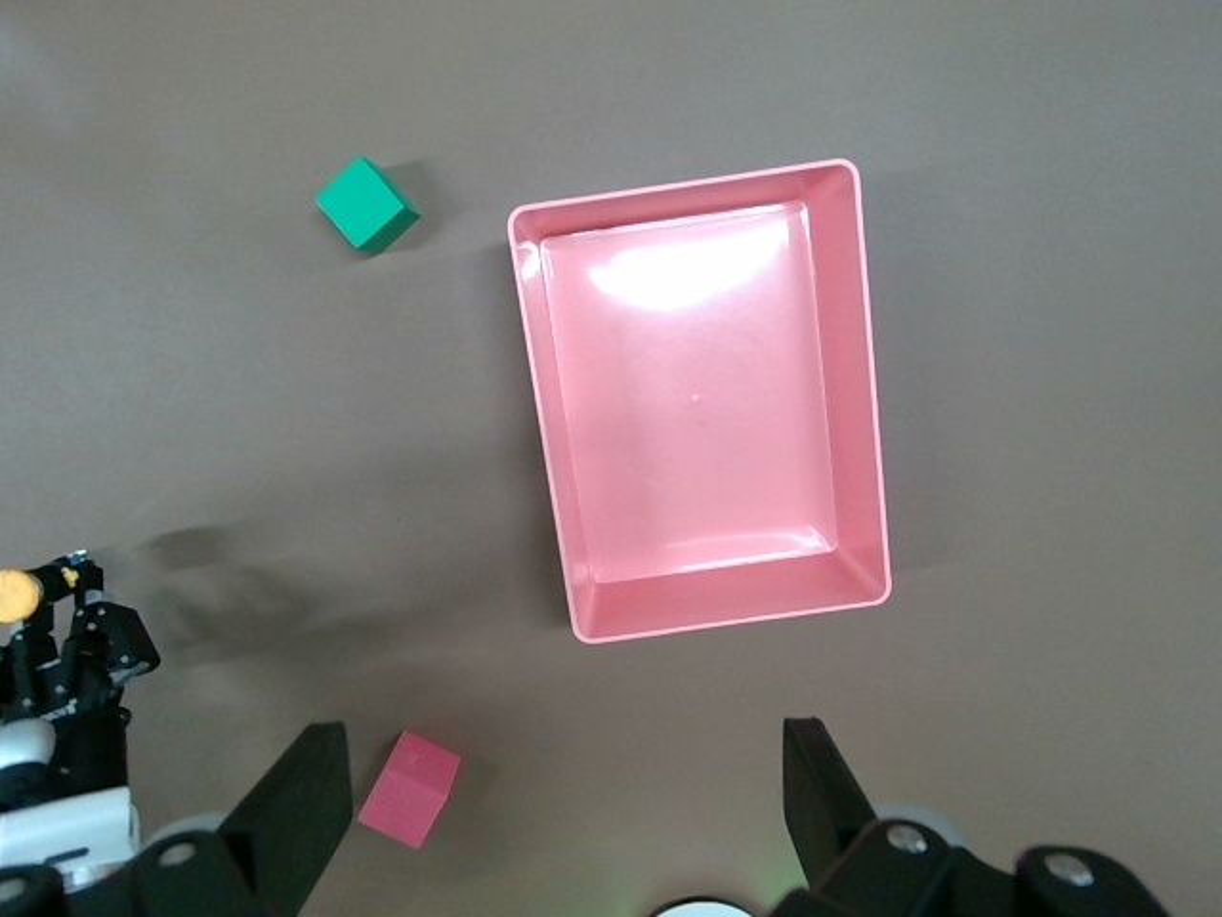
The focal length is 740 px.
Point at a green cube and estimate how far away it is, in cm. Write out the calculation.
Location: (363, 201)
Edge pixels: (342, 230), (392, 183)
Size in the image = sqrt((392 - 342)^2 + (230 - 183)^2) = 69 px
Real size: about 5.1 cm
Depth = focal length * real size / size in the image = 740 * 5.1 / 69 = 54.7 cm
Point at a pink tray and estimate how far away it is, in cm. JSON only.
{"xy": [697, 310], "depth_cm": 60.5}
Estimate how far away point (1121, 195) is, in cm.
58.5
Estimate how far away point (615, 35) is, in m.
0.567
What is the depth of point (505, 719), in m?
0.678
